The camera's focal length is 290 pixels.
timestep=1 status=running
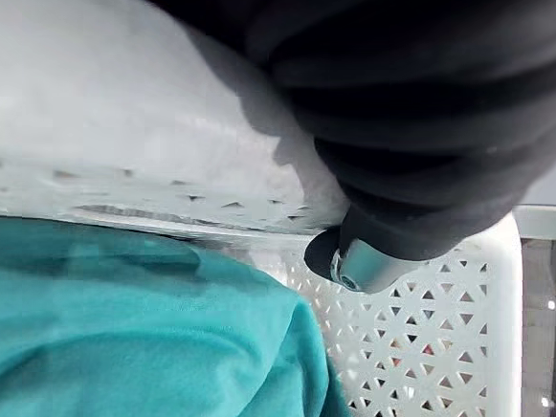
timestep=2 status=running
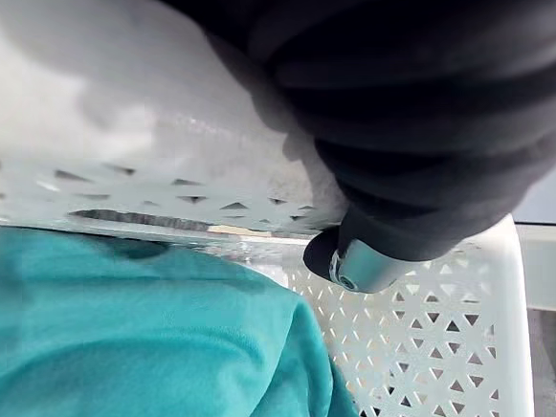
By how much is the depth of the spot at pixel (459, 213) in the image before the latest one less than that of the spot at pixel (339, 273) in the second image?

37 mm.

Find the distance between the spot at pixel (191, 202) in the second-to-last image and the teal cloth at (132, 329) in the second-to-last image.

55 mm.

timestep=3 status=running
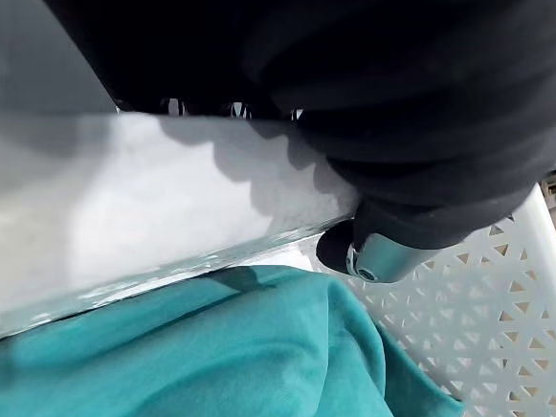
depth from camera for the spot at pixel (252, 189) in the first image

68 mm.

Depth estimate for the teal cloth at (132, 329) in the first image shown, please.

97 mm.

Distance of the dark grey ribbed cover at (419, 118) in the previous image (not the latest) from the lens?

48 mm.

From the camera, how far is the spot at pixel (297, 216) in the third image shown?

77 mm.

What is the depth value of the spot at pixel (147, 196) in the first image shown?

70 mm.

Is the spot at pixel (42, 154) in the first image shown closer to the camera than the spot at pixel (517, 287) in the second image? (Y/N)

Y.

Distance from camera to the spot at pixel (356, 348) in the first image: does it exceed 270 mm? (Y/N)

N.

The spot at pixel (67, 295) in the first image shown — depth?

91 mm.

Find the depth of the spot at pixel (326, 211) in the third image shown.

79 mm.

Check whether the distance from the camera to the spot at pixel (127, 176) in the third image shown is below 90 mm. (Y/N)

Y.

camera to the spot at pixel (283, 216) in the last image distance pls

76 mm.

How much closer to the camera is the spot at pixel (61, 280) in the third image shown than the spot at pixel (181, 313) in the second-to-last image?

52 mm.

